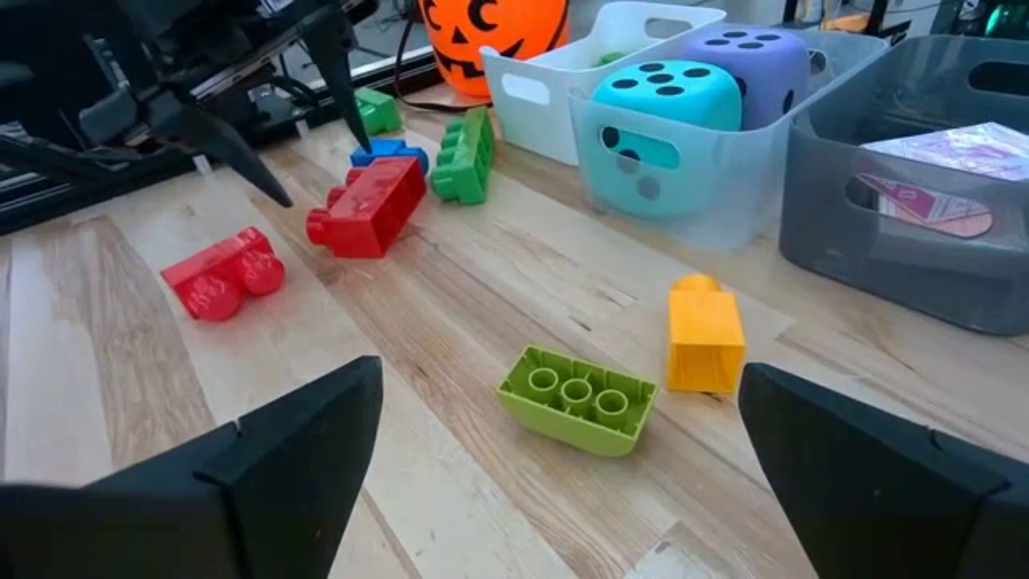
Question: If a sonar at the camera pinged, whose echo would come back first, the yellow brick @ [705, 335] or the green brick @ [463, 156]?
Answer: the yellow brick

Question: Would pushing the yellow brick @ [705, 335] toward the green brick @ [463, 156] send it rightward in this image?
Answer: no

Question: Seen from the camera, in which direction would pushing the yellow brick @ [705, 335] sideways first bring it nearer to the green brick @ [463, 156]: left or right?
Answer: left

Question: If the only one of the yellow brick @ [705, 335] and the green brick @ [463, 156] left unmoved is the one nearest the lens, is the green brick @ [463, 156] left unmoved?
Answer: no

